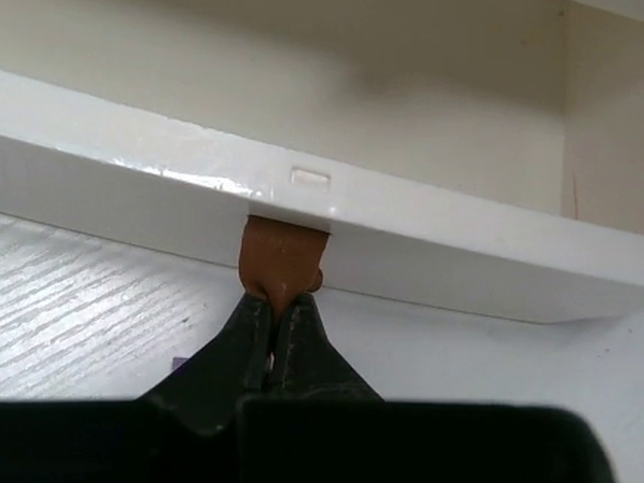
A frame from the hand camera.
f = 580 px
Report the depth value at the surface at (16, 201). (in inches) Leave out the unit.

6.2

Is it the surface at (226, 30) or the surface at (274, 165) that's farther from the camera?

surface at (226, 30)

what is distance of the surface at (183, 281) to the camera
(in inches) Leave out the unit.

7.4

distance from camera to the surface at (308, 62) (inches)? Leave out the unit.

8.5

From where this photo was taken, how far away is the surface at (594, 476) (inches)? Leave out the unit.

1.3

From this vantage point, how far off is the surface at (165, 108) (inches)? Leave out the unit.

7.8

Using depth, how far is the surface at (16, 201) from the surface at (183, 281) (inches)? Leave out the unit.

2.2

